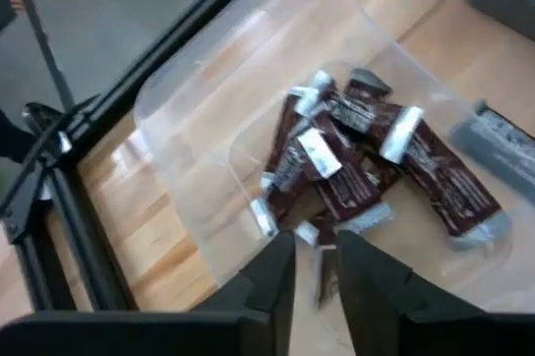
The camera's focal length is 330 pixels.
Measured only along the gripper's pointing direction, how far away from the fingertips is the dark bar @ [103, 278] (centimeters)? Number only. 11.2
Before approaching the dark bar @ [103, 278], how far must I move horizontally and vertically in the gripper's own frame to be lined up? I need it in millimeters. left 149, down 95
